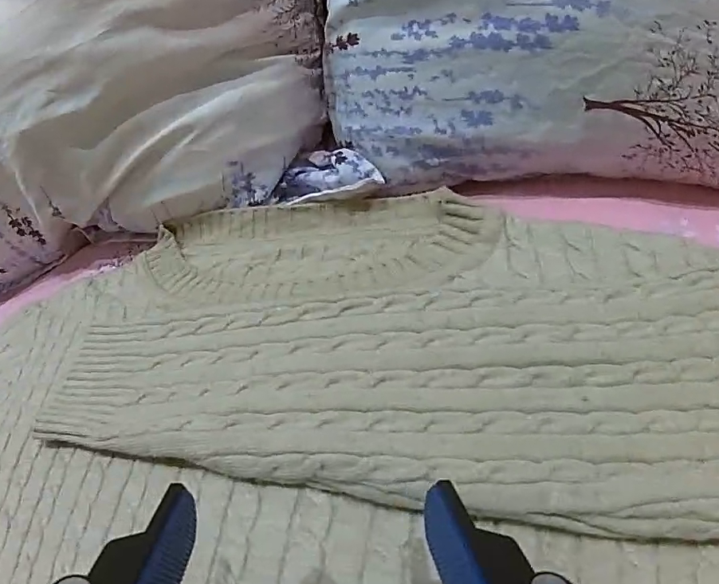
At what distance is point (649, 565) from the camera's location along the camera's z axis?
11.4cm

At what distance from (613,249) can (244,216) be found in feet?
0.689

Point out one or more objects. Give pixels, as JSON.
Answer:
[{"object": "beige cable-knit sweater", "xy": [394, 395]}]

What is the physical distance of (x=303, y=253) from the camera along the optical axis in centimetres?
26.6

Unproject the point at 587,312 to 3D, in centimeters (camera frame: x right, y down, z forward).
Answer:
(9.5, 0.6, 18.9)

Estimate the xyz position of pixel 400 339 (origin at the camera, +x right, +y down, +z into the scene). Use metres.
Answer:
(0.017, 0.020, 0.206)

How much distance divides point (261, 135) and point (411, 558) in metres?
0.246

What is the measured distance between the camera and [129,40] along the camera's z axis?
239mm

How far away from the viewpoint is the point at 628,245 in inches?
8.28

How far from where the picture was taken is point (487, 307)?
20.5cm

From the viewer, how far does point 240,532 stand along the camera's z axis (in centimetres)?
15.6

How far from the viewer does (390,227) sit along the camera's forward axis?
0.262 meters

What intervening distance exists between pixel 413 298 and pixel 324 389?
0.058m

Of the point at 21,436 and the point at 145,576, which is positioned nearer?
the point at 145,576

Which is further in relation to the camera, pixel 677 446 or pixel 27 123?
pixel 27 123

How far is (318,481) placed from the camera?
0.165 meters

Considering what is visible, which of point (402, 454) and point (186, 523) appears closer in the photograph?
point (186, 523)

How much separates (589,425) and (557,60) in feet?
0.562
